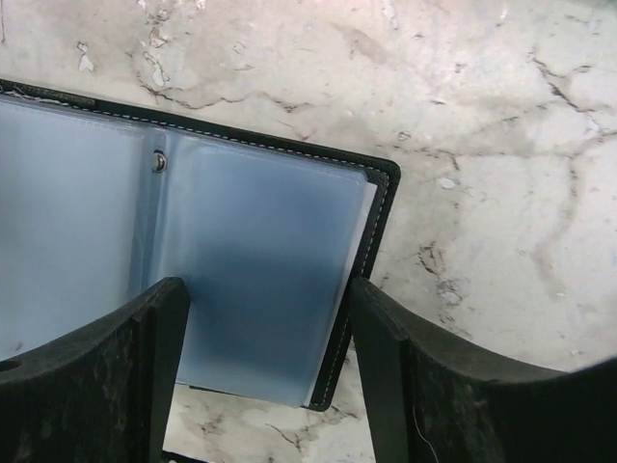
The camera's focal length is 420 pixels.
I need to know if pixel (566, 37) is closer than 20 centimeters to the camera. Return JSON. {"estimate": true}
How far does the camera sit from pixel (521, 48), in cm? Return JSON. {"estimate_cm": 13.6}
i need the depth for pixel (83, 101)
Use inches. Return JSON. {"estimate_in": 5.1}
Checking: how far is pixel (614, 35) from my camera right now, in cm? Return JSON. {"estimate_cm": 13.6}
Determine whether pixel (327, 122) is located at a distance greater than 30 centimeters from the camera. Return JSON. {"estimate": false}
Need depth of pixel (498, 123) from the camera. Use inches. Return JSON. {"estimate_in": 5.6}
